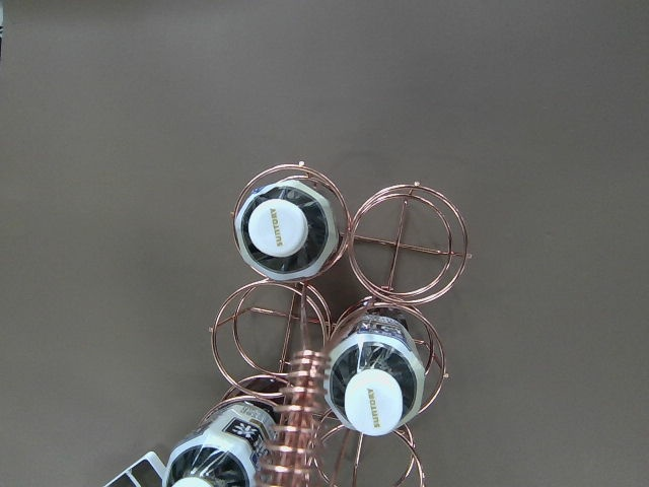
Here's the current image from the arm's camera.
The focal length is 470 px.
Input: Find the distance between the spot at pixel <233, 259> and the camera.
[A] 1049 mm
[B] 1548 mm
[C] 482 mm
[D] 711 mm
Output: [C] 482 mm
Input: How far from the spot at pixel <120, 333> is the spot at pixel <548, 256>?
[A] 1140 mm
[B] 438 mm
[C] 707 mm
[D] 1838 mm
Output: [B] 438 mm
Input: How far apart are the spot at pixel <233, 259> and the spot at pixel <394, 365> in real space, point to point?
[A] 58 mm
[B] 93 mm
[C] 237 mm
[D] 148 mm
Output: [C] 237 mm
Input: Find the depth of the spot at pixel <97, 321>.
[A] 333 mm
[B] 497 mm
Output: [B] 497 mm
Input: What's the 3D distance the spot at pixel <481, 336> to the spot at pixel <541, 316>?
[A] 116 mm
[B] 31 mm
[C] 60 mm
[D] 224 mm
Output: [C] 60 mm
Input: Give me the depth of the spot at pixel <481, 336>.
[A] 459 mm
[B] 792 mm
Output: [A] 459 mm
Input: From the camera, how far is the spot at pixel <548, 256>?
[A] 278 mm
[B] 452 mm
[C] 1190 mm
[D] 733 mm
Output: [B] 452 mm
